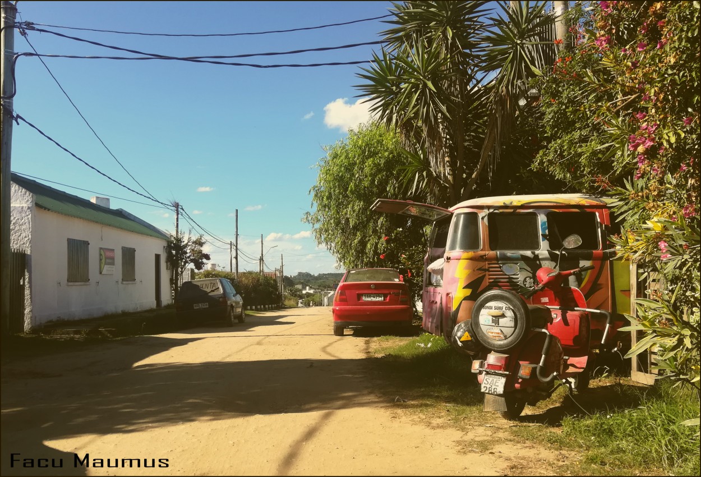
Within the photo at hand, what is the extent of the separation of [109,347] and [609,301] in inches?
365

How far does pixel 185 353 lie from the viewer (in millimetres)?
9914

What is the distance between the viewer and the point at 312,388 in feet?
21.8

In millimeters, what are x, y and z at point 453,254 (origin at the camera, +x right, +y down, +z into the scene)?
(1223, 189, 6527)

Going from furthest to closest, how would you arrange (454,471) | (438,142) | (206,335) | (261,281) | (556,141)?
(261,281), (206,335), (438,142), (556,141), (454,471)

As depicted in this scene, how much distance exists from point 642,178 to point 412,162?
6.92 meters

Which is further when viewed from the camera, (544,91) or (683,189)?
(544,91)

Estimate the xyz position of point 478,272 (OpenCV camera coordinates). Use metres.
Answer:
(1.48, 0.39, 6.38)

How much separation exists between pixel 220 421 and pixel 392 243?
10.2 meters

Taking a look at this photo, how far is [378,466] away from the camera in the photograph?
3.85 m

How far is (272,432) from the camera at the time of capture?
4.62 meters

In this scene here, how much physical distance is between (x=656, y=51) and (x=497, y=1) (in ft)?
23.5

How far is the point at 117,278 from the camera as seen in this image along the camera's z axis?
20688mm

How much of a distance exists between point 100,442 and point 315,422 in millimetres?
1772

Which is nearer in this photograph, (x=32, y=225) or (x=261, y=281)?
(x=32, y=225)

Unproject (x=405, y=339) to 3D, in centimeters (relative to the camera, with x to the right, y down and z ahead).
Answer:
(112, 207, 1129)

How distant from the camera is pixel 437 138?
36.4ft

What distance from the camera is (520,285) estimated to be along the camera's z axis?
245 inches

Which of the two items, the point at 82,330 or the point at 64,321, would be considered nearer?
the point at 82,330

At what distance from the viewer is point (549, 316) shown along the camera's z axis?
5113 mm

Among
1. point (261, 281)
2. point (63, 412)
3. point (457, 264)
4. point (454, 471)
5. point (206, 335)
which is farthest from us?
point (261, 281)

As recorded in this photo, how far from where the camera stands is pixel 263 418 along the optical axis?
510 centimetres

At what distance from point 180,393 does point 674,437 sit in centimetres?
480
